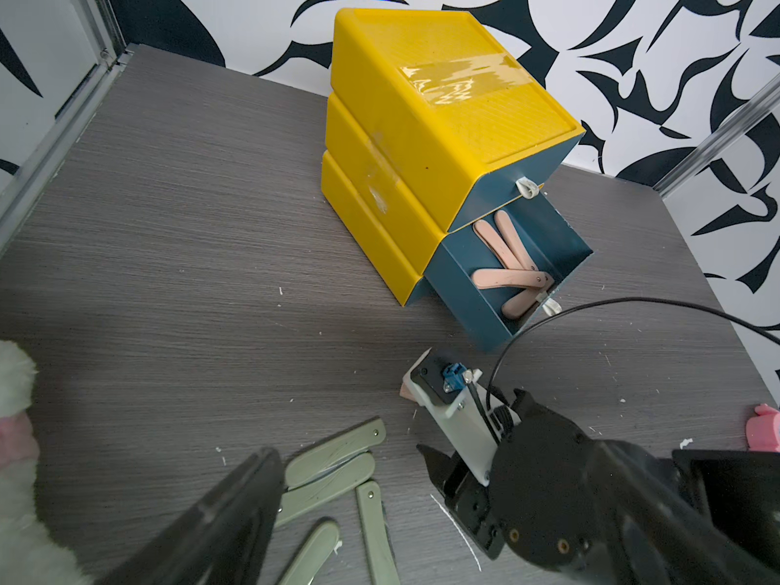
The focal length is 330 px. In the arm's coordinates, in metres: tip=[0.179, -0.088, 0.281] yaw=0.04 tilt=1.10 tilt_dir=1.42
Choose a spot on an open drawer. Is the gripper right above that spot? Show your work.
Open drawer: pixel (447, 266)
Spot straight below the gripper: (332, 504)
Offset right in the picture: about 0.071 m
Offset up in the picture: about 0.187 m
Picture right, in the arm's axes = (cos(yaw), sin(yaw)) = (cos(0.04), sin(0.04)) = (0.999, 0.040)
Picture up, in the arm's axes = (-sin(yaw), cos(yaw)) = (-0.040, 0.999)
Move = offset right * picture right + offset up * picture up = 0.071 * (0.999, 0.040) + 0.187 * (-0.040, 0.999) = (0.063, 0.190) m
Goal = tip + move = (0.179, -0.088) + (0.063, 0.190) = (0.242, 0.102) m
Length of the move = sqrt(0.063^2 + 0.190^2) = 0.200 m
Lined up (within 0.02 m)? 0.200 >= 0.02, so no
